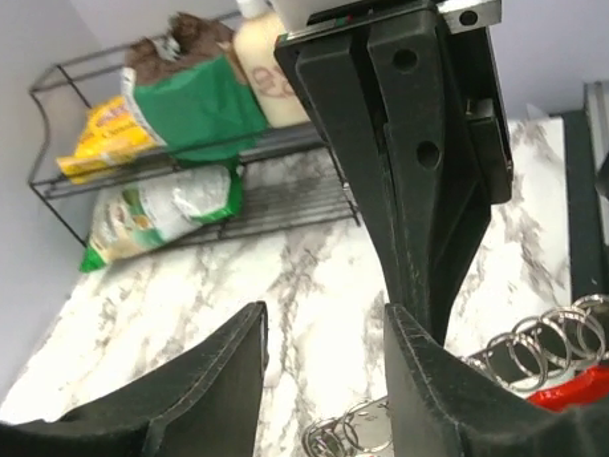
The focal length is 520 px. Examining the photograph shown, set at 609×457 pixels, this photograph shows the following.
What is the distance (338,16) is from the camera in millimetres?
186

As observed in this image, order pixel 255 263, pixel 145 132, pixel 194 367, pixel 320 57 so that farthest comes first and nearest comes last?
pixel 255 263 > pixel 145 132 > pixel 320 57 > pixel 194 367

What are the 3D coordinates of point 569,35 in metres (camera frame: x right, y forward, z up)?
(0.357, 0.679, 0.261)

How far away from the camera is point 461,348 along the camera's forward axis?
0.520 metres

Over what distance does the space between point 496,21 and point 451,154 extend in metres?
0.048

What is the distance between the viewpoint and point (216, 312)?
68.4cm

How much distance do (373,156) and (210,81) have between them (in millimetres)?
457

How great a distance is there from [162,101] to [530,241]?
1.479 ft

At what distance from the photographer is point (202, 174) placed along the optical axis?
72.9cm

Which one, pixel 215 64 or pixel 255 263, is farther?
pixel 255 263

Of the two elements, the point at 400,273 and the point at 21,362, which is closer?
the point at 400,273

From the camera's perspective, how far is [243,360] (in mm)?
110

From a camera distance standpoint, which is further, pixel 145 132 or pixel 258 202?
pixel 258 202

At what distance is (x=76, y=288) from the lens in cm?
82.9

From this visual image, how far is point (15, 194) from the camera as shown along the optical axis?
2.480 feet

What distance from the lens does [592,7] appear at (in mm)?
648

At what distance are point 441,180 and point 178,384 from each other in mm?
126

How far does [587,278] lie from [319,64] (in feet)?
1.526

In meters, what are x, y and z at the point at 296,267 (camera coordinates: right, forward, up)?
(-0.009, 0.687, -0.052)

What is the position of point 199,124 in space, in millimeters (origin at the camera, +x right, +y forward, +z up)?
(-123, 631, 123)

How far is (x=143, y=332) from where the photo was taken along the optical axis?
2.323ft

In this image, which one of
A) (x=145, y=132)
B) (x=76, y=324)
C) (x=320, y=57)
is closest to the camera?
(x=320, y=57)

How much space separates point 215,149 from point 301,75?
48.8cm
